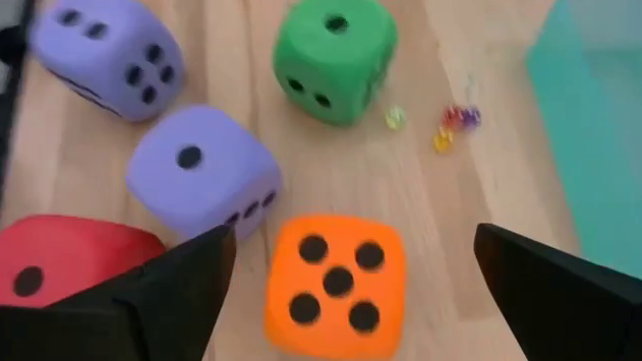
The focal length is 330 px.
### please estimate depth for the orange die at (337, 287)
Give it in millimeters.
The orange die at (337, 287) sits about 184 mm away.

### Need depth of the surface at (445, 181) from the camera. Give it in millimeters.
Somewhere near 288 mm.

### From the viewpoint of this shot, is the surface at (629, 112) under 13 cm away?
no

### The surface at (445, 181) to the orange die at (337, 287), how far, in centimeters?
About 15.6 cm apart.

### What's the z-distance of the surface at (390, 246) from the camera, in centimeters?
About 19.2 cm from the camera.

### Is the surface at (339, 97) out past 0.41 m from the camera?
no

